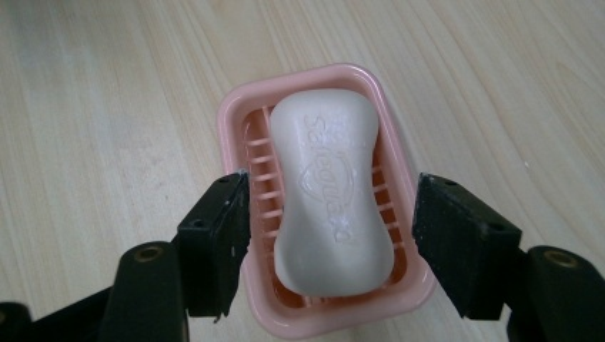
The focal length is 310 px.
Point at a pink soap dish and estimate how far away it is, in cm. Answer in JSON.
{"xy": [294, 317], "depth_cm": 13.1}
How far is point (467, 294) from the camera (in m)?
0.07
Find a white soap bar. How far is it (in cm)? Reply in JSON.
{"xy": [333, 244], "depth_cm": 12.2}
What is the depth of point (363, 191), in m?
0.13
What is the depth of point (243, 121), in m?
0.15
